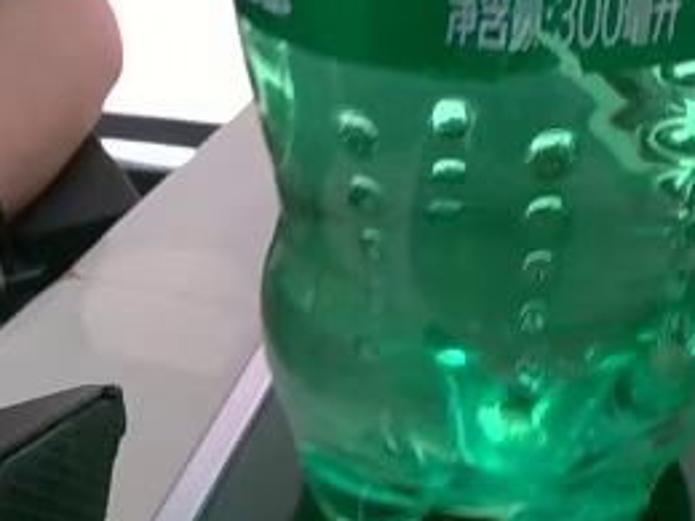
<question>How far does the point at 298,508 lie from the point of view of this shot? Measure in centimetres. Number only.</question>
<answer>14.7</answer>
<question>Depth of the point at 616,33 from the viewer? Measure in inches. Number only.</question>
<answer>3.5</answer>
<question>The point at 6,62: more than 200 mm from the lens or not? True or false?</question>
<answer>True</answer>
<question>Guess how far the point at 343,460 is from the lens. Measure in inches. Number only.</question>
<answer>5.1</answer>
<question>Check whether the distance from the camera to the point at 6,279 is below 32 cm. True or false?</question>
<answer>False</answer>
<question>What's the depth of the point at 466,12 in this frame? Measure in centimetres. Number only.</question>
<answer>8.8</answer>
